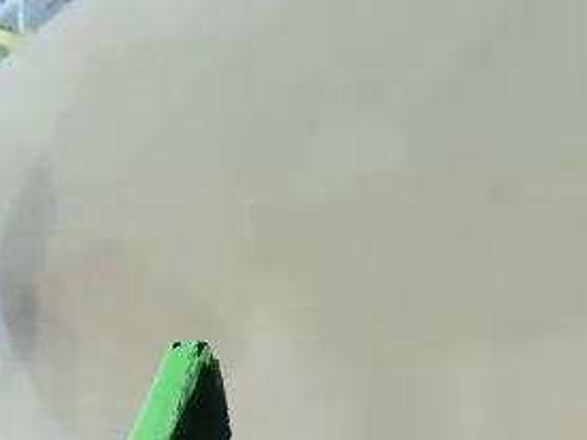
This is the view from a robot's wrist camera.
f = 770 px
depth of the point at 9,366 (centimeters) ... 74.3
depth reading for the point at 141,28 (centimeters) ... 60.0
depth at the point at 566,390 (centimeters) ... 38.3
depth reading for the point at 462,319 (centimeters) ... 42.3
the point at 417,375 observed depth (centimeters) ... 44.2
